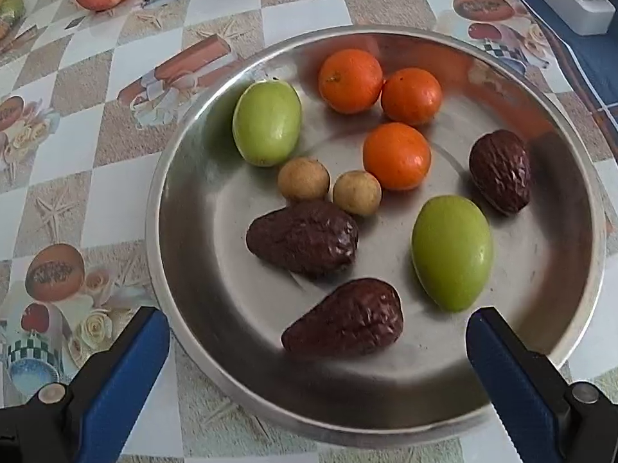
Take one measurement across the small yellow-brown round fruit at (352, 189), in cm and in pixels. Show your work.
Physical size ≈ 2.4 cm
Edges: (334, 183), (380, 200)
Size in the image = √((380 − 334)² + (200 − 183)²) = 49 px
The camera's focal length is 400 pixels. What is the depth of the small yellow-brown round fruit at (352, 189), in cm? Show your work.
Distance = focal length × physical size ÷ size in the image = 400 × 2.4 ÷ 49 = 19.6 cm
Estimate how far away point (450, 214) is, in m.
0.17
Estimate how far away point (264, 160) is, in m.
0.21
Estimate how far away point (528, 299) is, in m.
0.17
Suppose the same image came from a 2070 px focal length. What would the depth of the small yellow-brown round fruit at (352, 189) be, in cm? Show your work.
Distance = focal length × physical size ÷ size in the image = 2070 × 2.4 ÷ 49 = 101.4 cm
